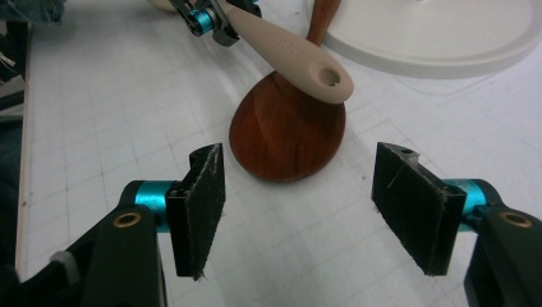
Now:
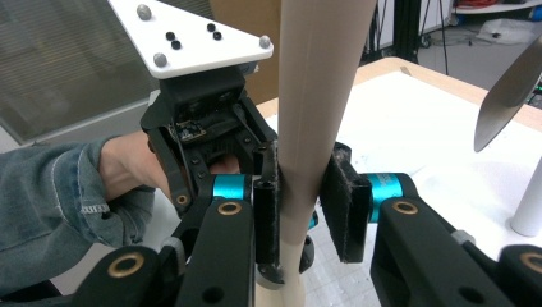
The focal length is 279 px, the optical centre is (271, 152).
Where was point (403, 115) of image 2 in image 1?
out of view
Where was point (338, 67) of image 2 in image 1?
out of view
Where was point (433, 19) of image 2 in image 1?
out of view
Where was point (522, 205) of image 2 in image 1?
out of view
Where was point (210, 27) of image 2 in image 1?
out of view
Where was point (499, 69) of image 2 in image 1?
out of view
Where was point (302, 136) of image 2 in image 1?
out of view
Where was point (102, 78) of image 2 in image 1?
out of view
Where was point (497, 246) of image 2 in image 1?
[393, 7]
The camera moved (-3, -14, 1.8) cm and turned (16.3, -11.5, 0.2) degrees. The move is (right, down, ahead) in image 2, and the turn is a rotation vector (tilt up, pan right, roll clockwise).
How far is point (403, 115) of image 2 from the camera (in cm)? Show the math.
In image 1: out of view, so can't triangulate
Depth ~ 42.7 cm
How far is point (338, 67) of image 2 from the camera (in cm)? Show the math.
In image 1: out of view, so can't triangulate
Depth ~ 6.3 cm
